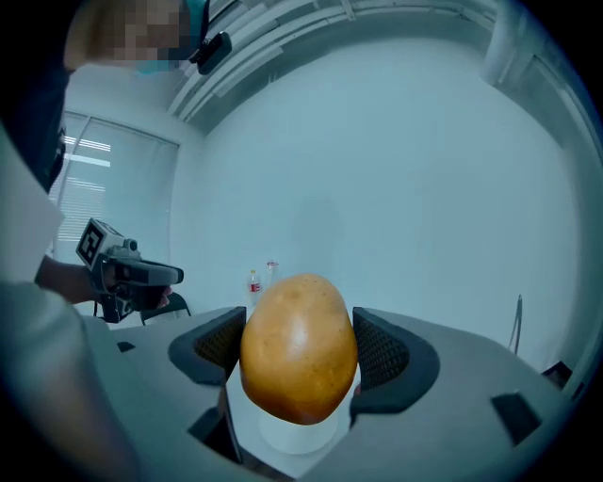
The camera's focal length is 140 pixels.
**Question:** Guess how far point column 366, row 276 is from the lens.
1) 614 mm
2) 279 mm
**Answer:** 1)

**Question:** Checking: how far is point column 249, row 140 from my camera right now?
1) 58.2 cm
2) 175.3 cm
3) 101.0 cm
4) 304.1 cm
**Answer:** 3)

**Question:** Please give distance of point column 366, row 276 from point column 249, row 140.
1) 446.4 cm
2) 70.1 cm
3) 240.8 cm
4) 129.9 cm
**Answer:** 4)

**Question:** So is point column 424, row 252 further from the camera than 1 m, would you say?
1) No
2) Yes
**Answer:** 1)

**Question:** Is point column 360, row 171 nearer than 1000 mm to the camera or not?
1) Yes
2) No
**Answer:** 1)

